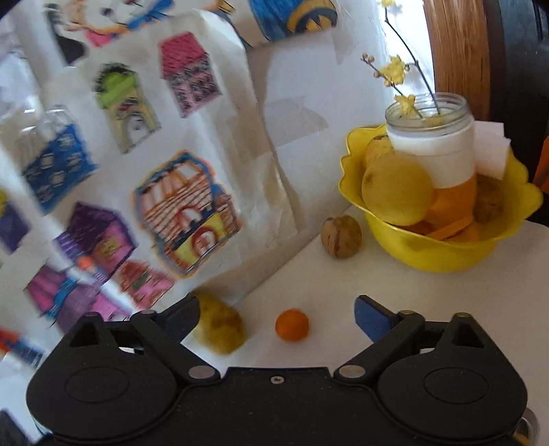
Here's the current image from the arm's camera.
**Which is narrower in reality: the walnut or the small orange fruit at [291, 325]?**
the small orange fruit

**From the camera's view, to reach the flowering twig, which way must the small orange fruit at [291, 325] travel horizontally?**
right

**What camera-frame translation would place the walnut at [340, 235] exactly where the flowering twig at [394, 71] is (left/right, up/down, forward/back)? [cm] Roughly is fine.**
right 5 centimetres, then up 17 centimetres, then back 7 centimetres

**When the small orange fruit at [291, 325] is moved to the flowering twig, is the motion up or down in the image?**
up

